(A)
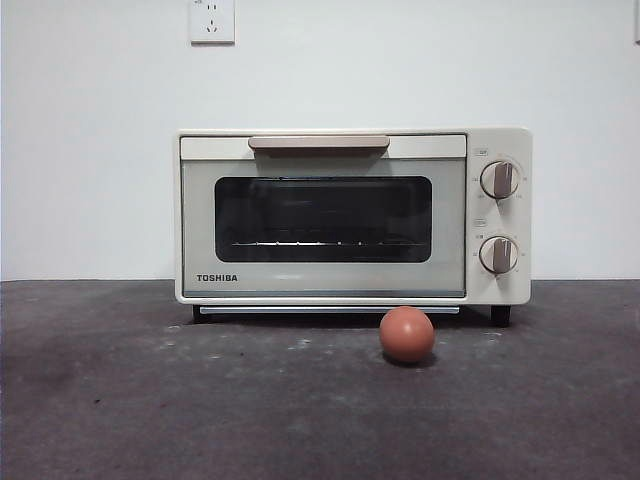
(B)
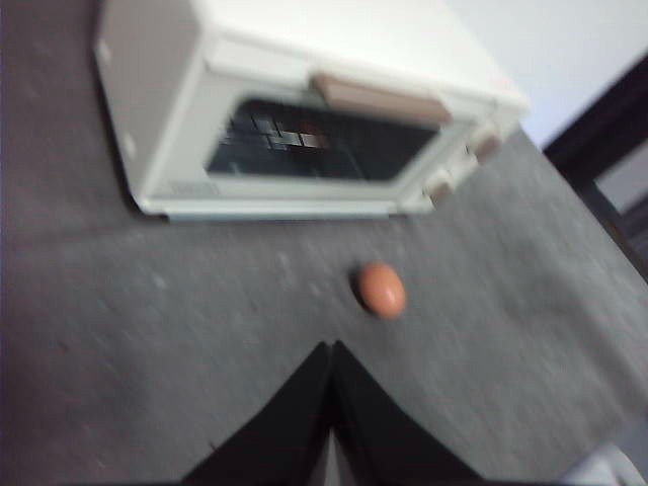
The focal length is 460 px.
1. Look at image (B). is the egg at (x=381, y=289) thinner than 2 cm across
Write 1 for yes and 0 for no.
0
